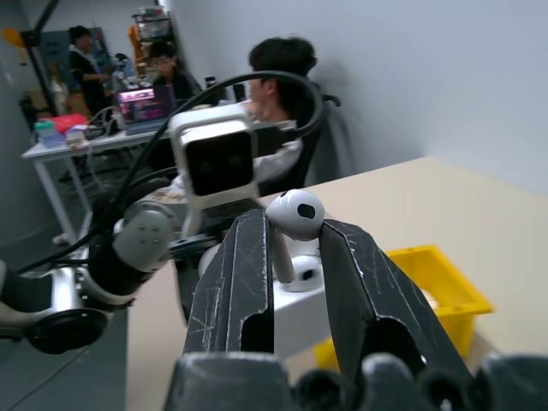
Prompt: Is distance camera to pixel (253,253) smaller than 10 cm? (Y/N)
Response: Y

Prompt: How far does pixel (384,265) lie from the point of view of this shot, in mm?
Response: Roughly 70 mm from the viewpoint.

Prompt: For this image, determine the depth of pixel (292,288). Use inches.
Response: About 5.1 in.

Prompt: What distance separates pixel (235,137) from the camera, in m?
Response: Looks like 0.193 m.

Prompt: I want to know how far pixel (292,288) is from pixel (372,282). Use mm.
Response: Just about 68 mm.

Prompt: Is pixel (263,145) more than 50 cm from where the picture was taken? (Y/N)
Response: N

